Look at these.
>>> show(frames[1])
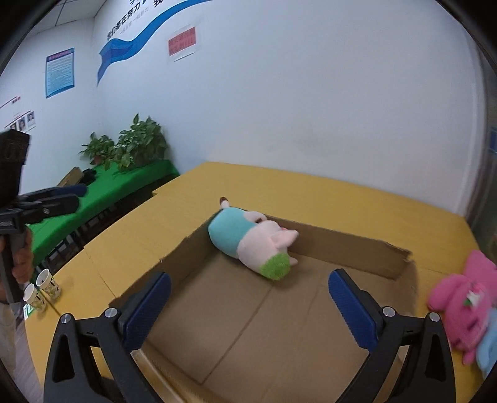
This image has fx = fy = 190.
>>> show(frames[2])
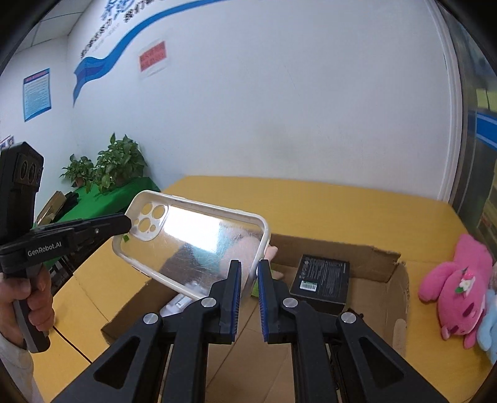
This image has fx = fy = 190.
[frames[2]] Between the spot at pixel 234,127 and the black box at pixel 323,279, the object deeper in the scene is the spot at pixel 234,127.
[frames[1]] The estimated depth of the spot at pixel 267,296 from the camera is 33 cm.
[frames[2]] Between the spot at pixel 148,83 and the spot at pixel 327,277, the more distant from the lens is the spot at pixel 148,83.
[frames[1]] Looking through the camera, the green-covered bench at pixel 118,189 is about 94 cm away.
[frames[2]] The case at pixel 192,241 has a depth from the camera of 16 cm.
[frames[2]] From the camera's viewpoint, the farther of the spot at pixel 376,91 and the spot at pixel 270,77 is the spot at pixel 270,77.
